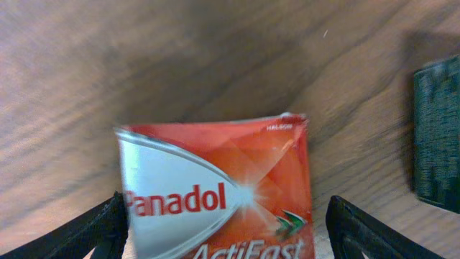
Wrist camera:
Sweeping the green packet located at (x=436, y=79) closer to the red Panadol packet located at (x=216, y=175): fingers go on which side of the green packet located at (x=436, y=79), left or right, in the camera view?
A. left B. right
Answer: B. right
Viewing this image upside down (turned, not mirrored), which side of the red Panadol packet located at (x=216, y=175) is the green packet located at (x=436, y=79) on, left or right?
A. right B. left
Answer: B. left
A caption banner slides in from one edge of the photo. From which edge, bottom or top, must it come to cover the red Panadol packet located at (x=216, y=175) before the green packet located at (x=436, y=79)?
A. bottom B. top
Answer: A. bottom
